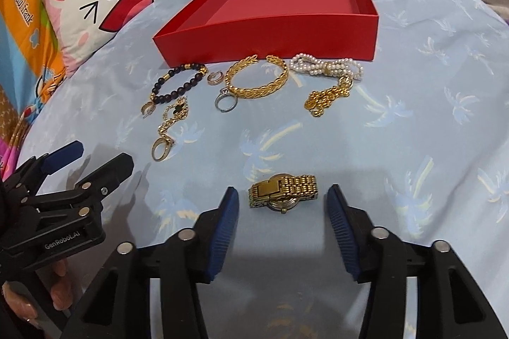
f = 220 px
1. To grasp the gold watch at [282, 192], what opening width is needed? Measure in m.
About 0.024 metres.
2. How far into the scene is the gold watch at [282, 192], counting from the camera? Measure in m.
About 0.119 metres.
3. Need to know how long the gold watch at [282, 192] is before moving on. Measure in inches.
About 1.6 inches.
